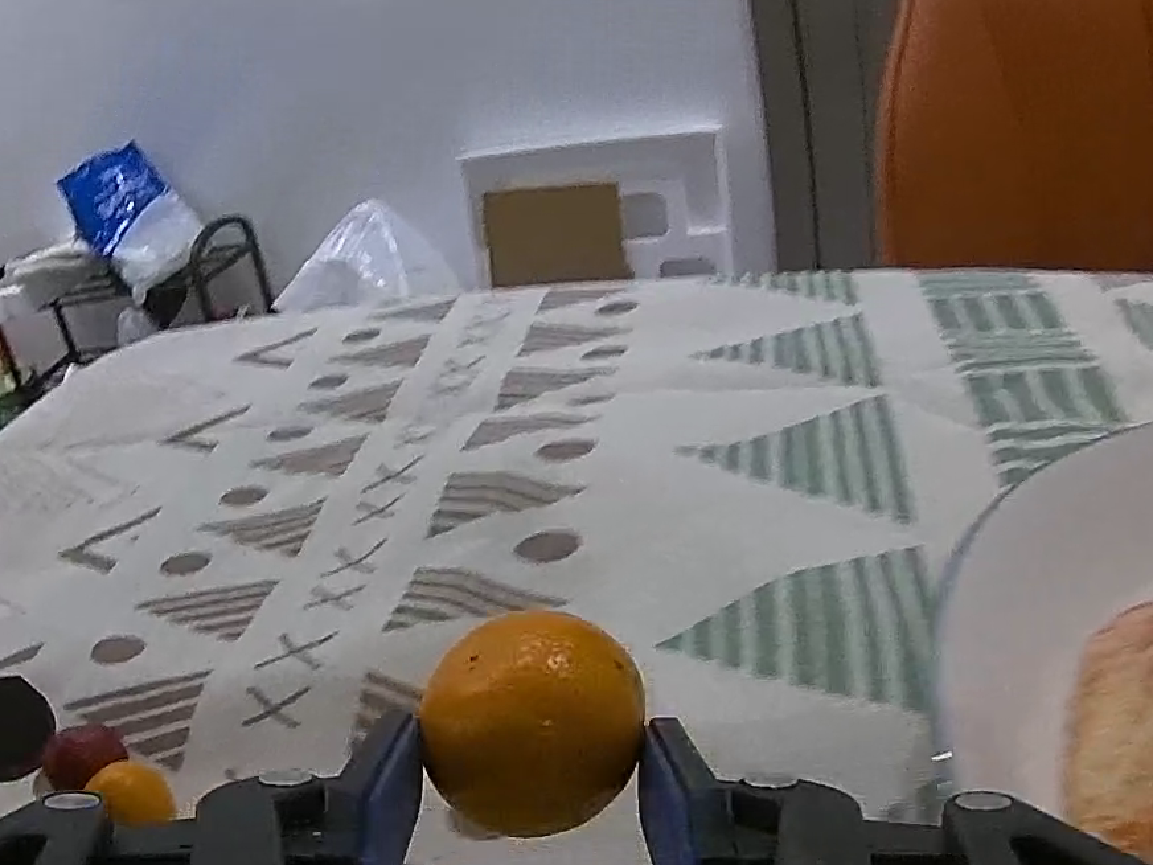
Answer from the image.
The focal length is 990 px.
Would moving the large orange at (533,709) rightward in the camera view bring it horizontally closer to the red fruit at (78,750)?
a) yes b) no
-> b
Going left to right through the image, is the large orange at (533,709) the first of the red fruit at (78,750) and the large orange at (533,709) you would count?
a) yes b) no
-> b
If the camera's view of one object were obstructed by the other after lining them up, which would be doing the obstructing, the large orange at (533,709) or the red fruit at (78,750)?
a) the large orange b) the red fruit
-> a
